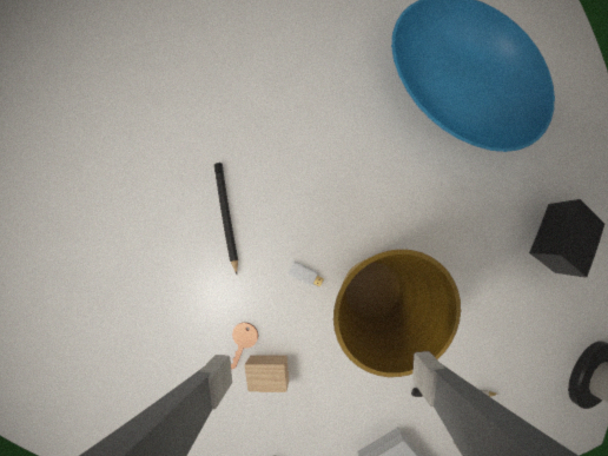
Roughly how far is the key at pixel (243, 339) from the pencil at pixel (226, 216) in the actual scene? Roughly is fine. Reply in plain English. As the crow flies, the key at pixel (243, 339) to the pencil at pixel (226, 216) is 5 inches.
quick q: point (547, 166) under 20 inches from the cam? yes
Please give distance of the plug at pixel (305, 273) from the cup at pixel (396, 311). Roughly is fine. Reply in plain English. The straight-line distance between the plug at pixel (305, 273) and the cup at pixel (396, 311) is 3 inches.
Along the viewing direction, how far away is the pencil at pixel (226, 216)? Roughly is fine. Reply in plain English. The pencil at pixel (226, 216) sits 11 inches from the camera.
